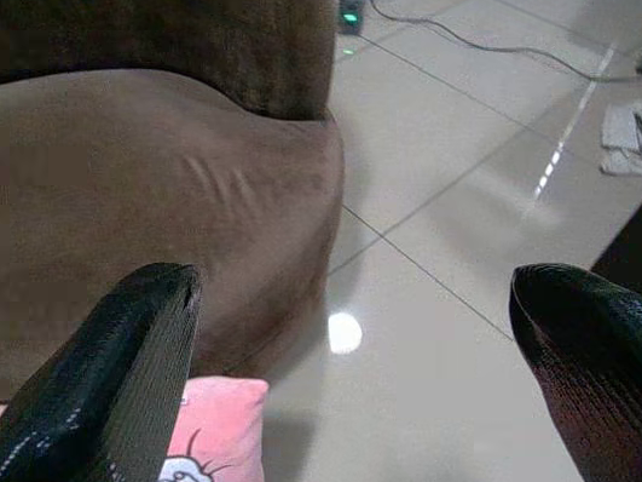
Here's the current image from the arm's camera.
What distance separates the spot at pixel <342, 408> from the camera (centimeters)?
81.1 cm.

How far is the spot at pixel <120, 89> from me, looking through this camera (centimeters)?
72.0 cm.

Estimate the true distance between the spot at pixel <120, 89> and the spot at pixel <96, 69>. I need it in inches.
3.6 in.

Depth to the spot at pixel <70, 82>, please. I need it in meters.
0.734 m.

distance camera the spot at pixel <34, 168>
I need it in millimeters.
584 mm.

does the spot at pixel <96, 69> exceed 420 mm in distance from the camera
Yes.

